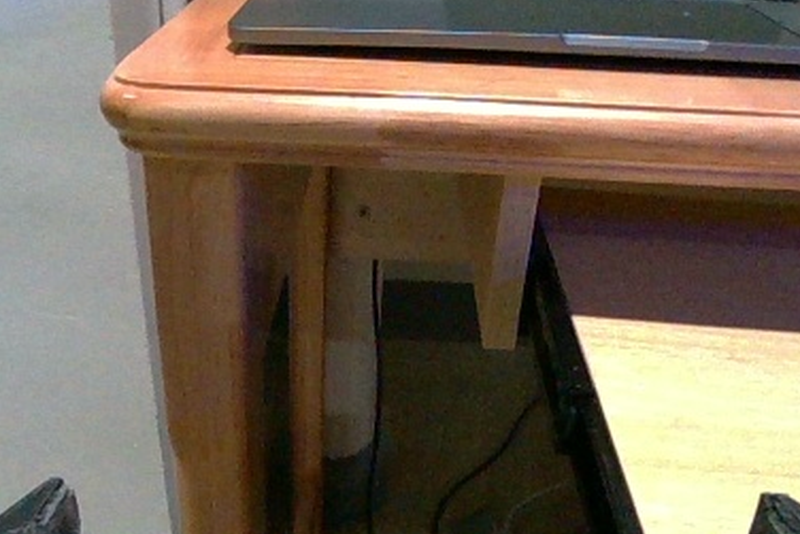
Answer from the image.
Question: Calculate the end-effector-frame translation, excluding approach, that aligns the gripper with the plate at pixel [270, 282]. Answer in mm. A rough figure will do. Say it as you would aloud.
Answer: not in frame

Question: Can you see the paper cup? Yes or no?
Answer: no

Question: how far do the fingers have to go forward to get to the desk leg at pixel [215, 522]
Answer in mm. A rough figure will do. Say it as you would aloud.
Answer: two hundred thirty-eight millimetres

